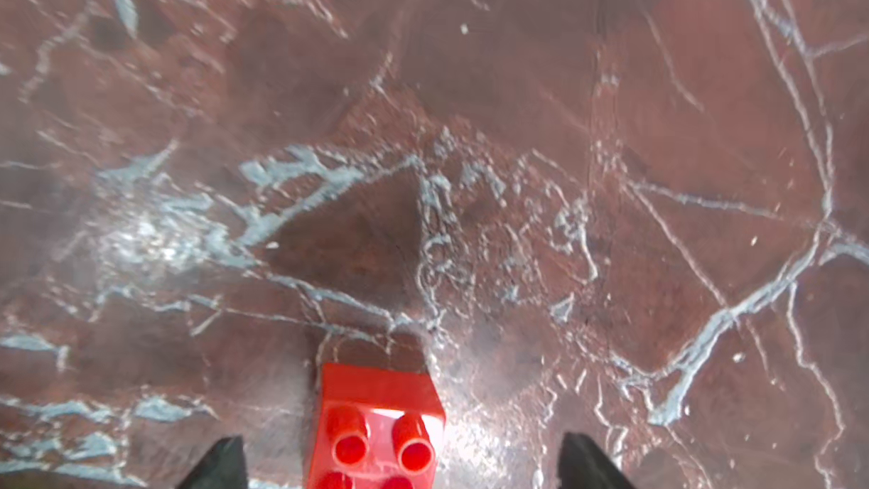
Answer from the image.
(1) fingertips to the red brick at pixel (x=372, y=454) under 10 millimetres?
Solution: No.
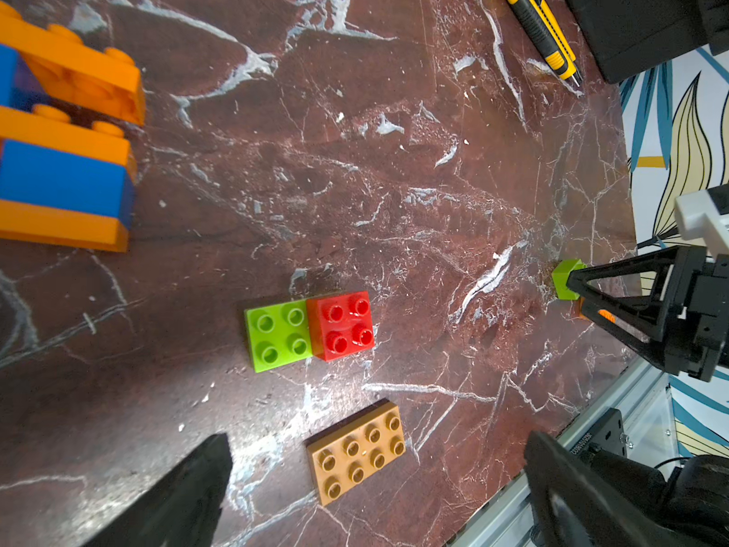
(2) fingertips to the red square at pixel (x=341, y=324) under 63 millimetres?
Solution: No.
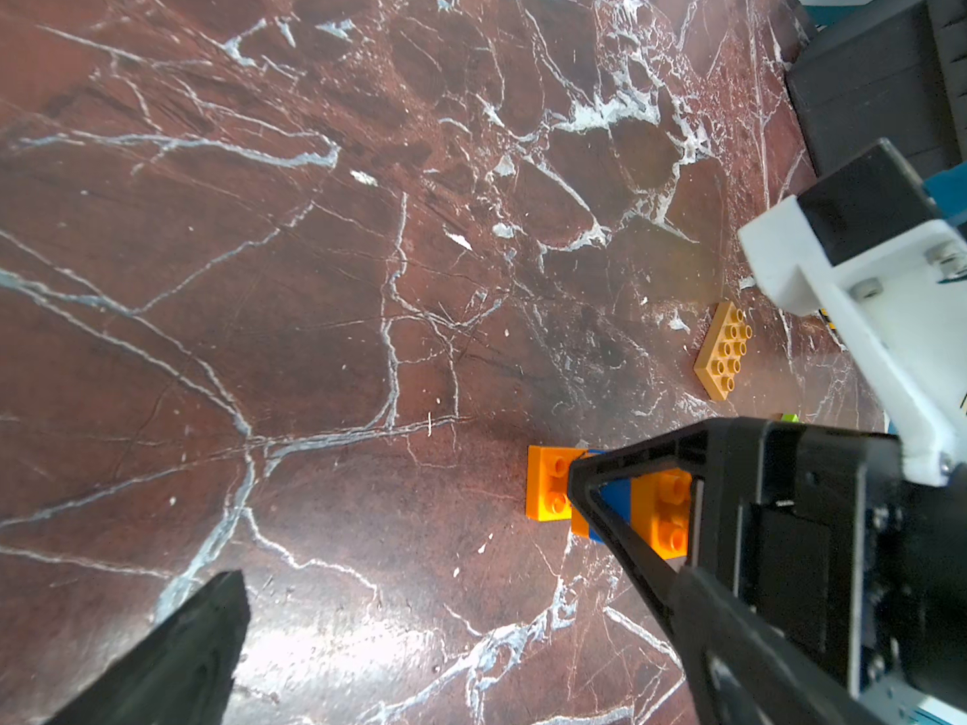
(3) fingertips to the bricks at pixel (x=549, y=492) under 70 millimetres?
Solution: No.
